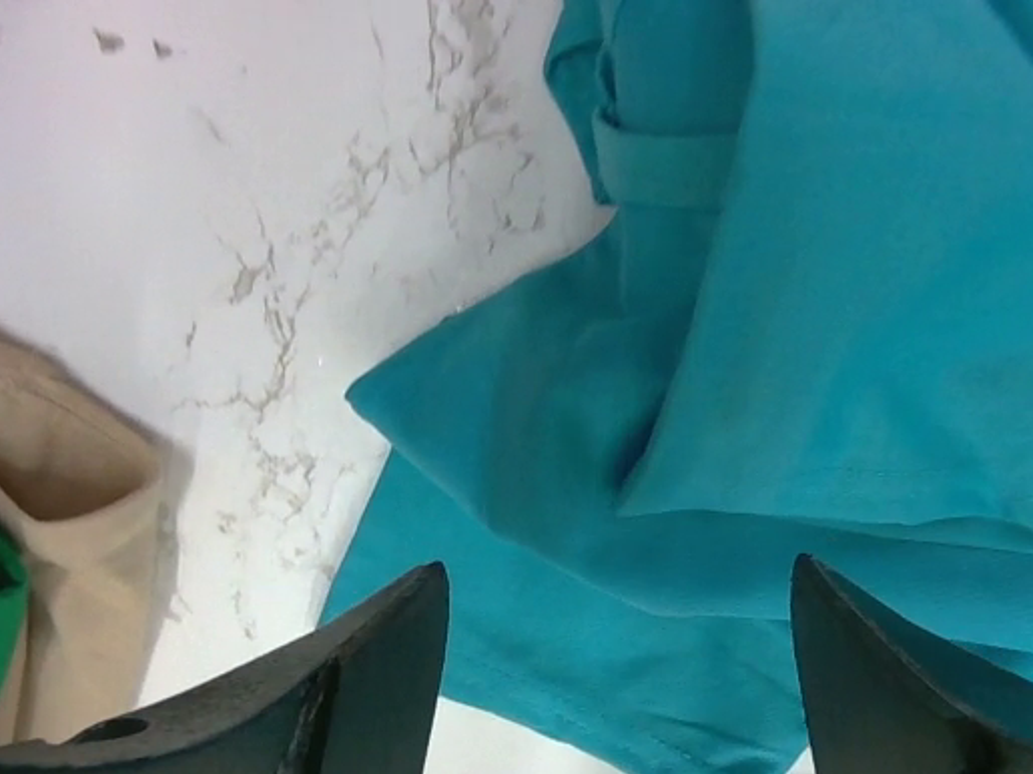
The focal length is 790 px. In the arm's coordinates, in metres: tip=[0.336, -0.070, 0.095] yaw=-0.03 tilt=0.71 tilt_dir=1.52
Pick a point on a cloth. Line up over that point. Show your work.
Cloth: pixel (63, 472)
Going straight down, the gripper lands at: (615, 531)
Offset right in the image ≈ -0.154 m
Offset up in the image ≈ 0.011 m
Image right, in the arm's axes = (cos(yaw), sin(yaw)) = (cos(-0.03), sin(-0.03)) = (1.000, -0.030)
Image up, in the arm's axes = (-sin(yaw), cos(yaw)) = (0.030, 1.000)
Move = offset right × image right + offset up × image up = -0.154 × (1.000, -0.030) + 0.011 × (0.030, 1.000) = (-0.154, 0.016) m
Goal = tip + move = (0.336, -0.070) + (-0.154, 0.016) = (0.182, -0.054) m
Distance to move = √((-0.154)² + 0.016²) = 0.155 m
Lined up before moving (within 0.02 m)? 0.155 ≥ 0.02, so no
